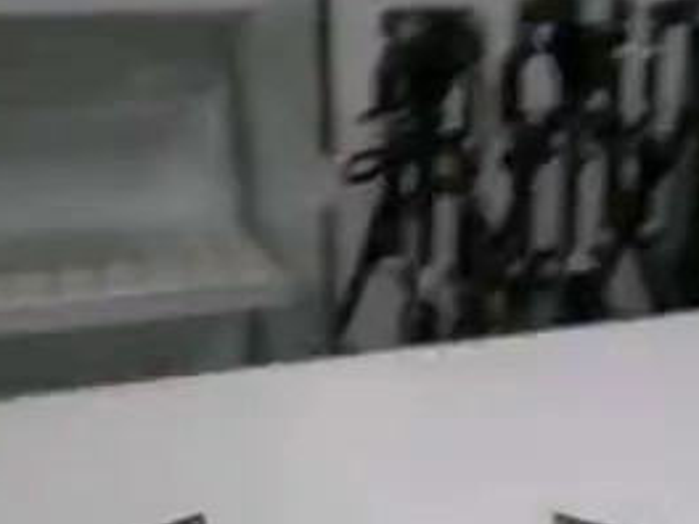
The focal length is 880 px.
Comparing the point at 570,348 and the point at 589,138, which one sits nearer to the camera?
the point at 570,348

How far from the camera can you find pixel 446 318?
49.66 inches

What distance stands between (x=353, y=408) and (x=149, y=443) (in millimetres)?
137

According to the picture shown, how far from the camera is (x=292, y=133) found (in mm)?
1398

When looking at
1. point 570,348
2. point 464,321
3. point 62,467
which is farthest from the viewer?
point 464,321

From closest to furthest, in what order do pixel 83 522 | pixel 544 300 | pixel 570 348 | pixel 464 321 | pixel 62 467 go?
pixel 83 522 → pixel 62 467 → pixel 570 348 → pixel 464 321 → pixel 544 300

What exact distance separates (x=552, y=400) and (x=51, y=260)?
81.2 cm

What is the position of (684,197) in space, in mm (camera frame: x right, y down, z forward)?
(601, -114, 1597)

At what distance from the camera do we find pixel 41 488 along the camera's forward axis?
1.577 ft

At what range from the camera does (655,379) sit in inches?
24.67

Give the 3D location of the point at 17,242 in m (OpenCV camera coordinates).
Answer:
(-0.491, -0.028, 1.280)

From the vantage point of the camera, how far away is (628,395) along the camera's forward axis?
601 millimetres

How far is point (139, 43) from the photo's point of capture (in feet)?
4.421

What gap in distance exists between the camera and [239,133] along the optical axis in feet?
4.629

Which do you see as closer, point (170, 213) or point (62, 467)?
point (62, 467)

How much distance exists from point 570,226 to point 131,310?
28.68 inches

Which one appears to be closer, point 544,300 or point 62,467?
point 62,467

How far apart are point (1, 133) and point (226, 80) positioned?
350mm

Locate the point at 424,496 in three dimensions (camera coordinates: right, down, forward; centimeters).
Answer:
(4.1, 12.8, 47.1)

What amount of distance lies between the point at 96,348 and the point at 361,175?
1.665 feet

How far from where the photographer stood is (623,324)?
0.743m

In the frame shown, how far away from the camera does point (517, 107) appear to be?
1319 millimetres

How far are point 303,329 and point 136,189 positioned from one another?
37.0cm
